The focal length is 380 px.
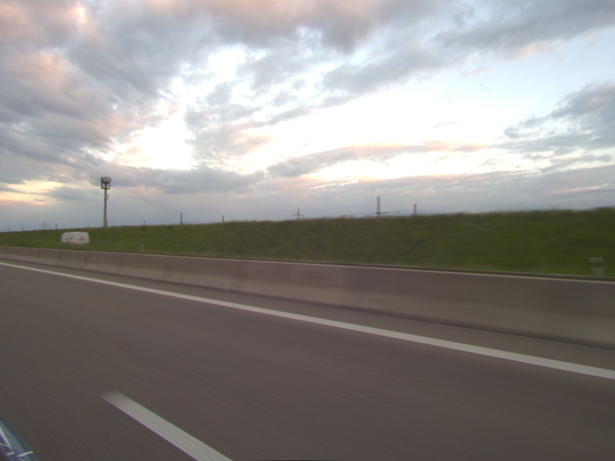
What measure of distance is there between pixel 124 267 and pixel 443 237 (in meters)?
23.9

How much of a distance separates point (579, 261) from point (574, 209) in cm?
619

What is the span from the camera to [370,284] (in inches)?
291

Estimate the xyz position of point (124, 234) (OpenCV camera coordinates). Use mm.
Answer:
(-34069, 658, 70408)

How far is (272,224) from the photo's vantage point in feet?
152

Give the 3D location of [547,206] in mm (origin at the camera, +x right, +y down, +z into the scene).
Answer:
(17713, -1738, 28777)

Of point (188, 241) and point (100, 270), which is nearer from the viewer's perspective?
point (100, 270)

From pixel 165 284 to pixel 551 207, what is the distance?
2824cm

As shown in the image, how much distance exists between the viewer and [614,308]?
5070 millimetres

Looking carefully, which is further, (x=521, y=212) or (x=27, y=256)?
(x=521, y=212)

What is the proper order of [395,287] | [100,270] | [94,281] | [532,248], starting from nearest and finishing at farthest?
[395,287], [94,281], [100,270], [532,248]

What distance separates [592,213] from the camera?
26.2m

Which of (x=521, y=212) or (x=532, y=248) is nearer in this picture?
(x=532, y=248)

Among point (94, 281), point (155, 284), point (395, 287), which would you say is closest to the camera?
point (395, 287)

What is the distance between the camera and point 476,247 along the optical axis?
90.8 ft

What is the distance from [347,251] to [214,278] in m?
24.4

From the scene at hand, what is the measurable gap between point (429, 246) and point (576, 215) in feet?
32.3

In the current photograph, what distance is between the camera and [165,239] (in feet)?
188

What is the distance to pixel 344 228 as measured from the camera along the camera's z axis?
38.2 meters

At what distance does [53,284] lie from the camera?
11.9m

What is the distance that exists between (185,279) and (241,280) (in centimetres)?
246

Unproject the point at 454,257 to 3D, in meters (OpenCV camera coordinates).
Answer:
(10.44, 1.90, 27.47)

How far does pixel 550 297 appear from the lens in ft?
18.1
